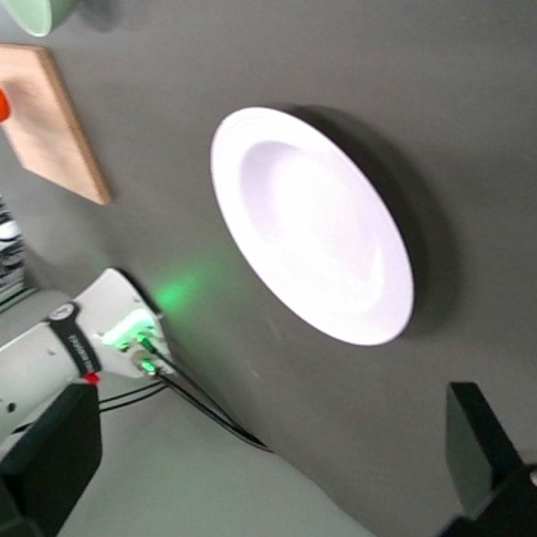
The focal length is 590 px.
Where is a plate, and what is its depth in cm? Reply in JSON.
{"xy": [315, 229], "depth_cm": 51.1}
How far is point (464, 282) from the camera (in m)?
0.42
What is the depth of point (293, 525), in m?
0.82
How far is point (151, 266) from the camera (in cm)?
89.9
